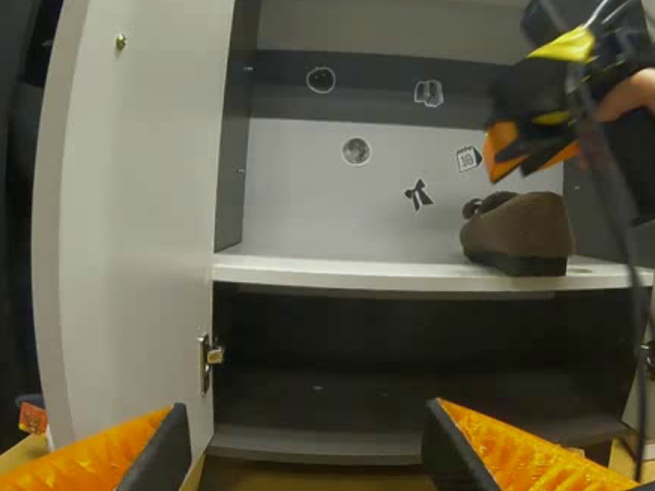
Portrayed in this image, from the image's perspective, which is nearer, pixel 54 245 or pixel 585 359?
pixel 54 245

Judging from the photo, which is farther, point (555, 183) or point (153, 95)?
point (555, 183)

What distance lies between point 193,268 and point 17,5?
0.894 meters

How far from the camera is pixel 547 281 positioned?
17.33 inches

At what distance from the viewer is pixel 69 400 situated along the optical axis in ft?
0.672

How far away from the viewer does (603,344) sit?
0.544m

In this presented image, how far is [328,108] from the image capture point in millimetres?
671

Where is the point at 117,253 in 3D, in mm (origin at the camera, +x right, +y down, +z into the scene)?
(-118, 7, 252)

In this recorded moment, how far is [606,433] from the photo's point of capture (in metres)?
0.424

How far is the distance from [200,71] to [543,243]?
36.4 centimetres

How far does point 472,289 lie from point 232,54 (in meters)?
0.375

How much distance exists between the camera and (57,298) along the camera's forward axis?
19.4 cm

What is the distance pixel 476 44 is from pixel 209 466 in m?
0.745

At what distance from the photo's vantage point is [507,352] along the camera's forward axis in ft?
2.318

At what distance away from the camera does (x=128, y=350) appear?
0.271 metres

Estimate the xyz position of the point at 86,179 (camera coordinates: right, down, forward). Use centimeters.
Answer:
(-11.6, -3.4, 20.8)

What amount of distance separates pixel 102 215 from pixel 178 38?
0.164 metres

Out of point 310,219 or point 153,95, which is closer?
point 153,95

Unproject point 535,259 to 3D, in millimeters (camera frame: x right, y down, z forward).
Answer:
(203, 19, 440)

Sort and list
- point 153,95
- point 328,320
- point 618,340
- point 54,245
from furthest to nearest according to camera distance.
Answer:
point 328,320 → point 618,340 → point 153,95 → point 54,245

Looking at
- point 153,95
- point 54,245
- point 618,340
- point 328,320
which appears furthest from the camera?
point 328,320

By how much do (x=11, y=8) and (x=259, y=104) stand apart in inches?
26.14

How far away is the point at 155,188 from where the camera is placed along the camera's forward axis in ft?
0.986
